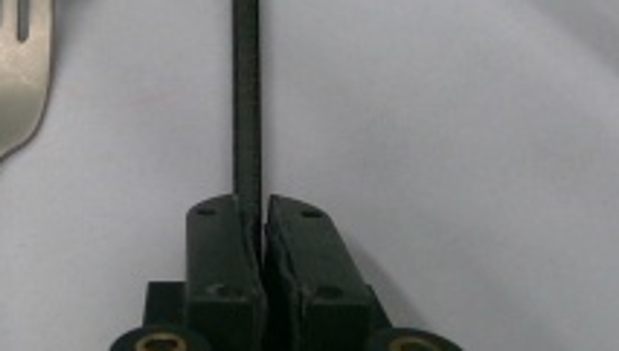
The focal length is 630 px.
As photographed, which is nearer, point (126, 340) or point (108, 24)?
point (126, 340)

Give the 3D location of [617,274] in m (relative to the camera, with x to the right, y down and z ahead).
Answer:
(0.053, 0.017, 0.121)

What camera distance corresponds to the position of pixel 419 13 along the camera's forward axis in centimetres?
13.5

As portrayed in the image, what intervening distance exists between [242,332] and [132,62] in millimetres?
68

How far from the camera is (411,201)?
0.120m

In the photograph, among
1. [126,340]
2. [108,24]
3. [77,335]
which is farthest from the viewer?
[108,24]

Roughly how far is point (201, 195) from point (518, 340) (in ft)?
0.193

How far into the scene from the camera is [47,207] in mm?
108

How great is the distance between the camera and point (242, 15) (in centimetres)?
12.7

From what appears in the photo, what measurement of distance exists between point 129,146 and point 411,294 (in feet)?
0.187

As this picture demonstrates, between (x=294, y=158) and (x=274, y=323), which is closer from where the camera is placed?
(x=274, y=323)

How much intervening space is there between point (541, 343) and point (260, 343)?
60mm

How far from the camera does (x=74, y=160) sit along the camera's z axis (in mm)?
112

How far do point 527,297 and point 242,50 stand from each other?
6.8cm

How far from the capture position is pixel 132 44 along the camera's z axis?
122mm

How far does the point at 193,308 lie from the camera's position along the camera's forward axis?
0.072 meters

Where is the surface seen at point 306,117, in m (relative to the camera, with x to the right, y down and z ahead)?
(-0.001, -0.011, 0.122)

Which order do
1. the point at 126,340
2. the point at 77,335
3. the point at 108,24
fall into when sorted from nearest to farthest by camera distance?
the point at 126,340 → the point at 77,335 → the point at 108,24

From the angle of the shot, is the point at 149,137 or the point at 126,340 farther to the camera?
the point at 149,137

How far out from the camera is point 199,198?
0.109 meters

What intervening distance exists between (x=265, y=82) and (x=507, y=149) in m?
0.047

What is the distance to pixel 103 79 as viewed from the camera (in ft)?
0.389

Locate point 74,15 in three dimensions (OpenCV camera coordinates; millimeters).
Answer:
(-47, -33, 123)
